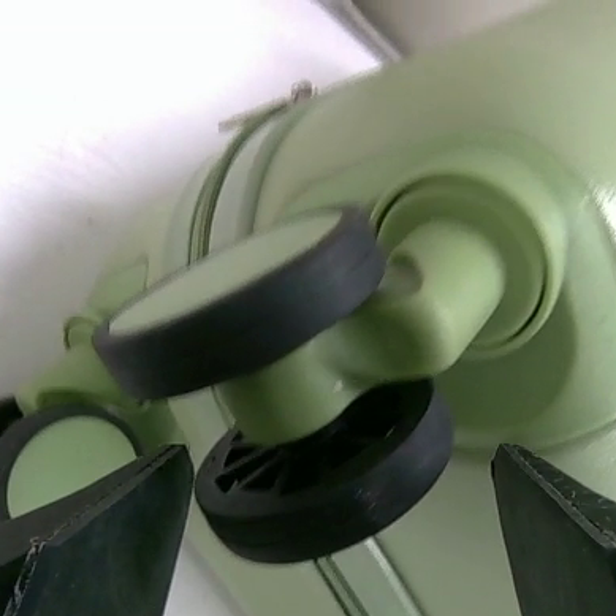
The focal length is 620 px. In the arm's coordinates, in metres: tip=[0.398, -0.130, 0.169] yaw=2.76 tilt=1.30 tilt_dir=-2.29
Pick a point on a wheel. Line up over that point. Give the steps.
Wheel: at (268, 518)
Where the gripper would land: (317, 451)
Offset right in the image ≈ -0.010 m
Offset up in the image ≈ -0.016 m
Image right, in the arm's axes = (cos(yaw), sin(yaw)) = (cos(2.76), sin(2.76)) = (-0.928, 0.372)
Image up, in the arm's axes = (-sin(yaw), cos(yaw)) = (-0.372, -0.928)
Move = offset right × image right + offset up × image up = -0.010 × (-0.928, 0.372) + (-0.016) × (-0.372, -0.928) = (0.015, 0.011) m
Goal = tip + move = (0.398, -0.130) + (0.015, 0.011) = (0.413, -0.119) m
Distance to move = √(0.015² + 0.011²) = 0.019 m
Lined up to begin with (within 0.02 m)? 0.019 < 0.02, so yes
